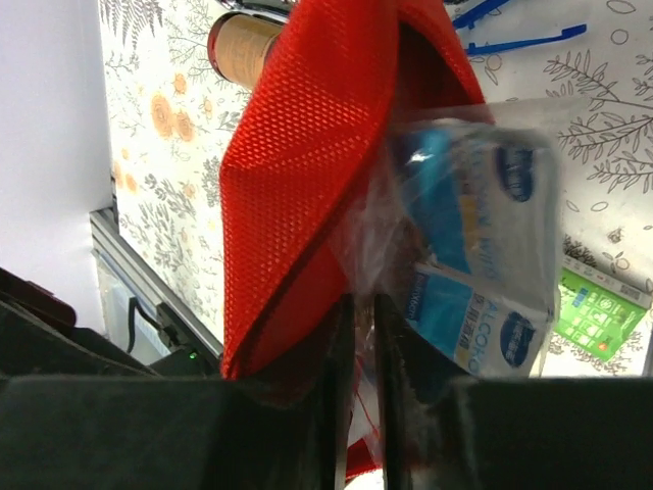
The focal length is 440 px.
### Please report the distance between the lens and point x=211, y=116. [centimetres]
40.0 cm from the camera.

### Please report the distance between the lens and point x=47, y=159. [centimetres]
61.9 cm from the camera.

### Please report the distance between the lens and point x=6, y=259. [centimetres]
66.0 cm from the camera.

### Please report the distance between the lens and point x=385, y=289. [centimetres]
12.0 cm from the camera.

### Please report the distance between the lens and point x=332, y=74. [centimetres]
8.8 cm from the camera.

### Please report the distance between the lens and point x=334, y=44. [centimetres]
8.8 cm from the camera.

